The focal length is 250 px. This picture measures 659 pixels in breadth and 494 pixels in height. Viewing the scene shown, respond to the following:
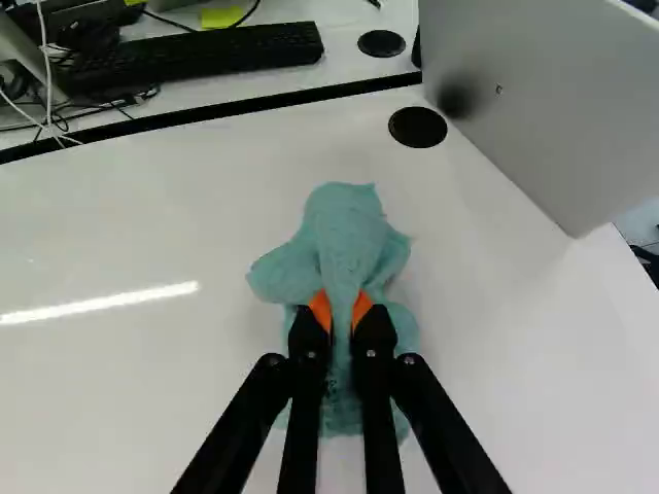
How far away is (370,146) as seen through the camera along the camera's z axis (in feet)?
1.186

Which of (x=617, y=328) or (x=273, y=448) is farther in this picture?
(x=617, y=328)

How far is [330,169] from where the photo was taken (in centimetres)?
34.5

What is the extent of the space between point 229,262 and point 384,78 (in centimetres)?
39.6

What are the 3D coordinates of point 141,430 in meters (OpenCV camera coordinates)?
(-0.181, 0.160, 0.219)

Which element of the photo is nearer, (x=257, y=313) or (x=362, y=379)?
(x=362, y=379)

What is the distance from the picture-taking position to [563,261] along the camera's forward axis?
284mm

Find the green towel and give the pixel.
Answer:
(347, 227)

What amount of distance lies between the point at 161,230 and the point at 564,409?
476 mm

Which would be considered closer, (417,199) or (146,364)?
(146,364)

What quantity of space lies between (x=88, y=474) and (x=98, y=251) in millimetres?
232

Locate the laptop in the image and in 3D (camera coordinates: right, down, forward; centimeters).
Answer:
(555, 113), at (21.2, -13.9, 23.4)

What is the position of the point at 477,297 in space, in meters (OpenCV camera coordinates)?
(0.152, 0.046, 0.268)

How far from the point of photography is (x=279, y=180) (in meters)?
0.337

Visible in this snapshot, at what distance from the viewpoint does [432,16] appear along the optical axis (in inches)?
11.15

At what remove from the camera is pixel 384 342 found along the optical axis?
125 millimetres

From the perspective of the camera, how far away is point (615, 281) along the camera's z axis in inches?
10.68

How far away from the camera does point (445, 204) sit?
319 mm

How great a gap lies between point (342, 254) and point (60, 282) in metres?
0.354
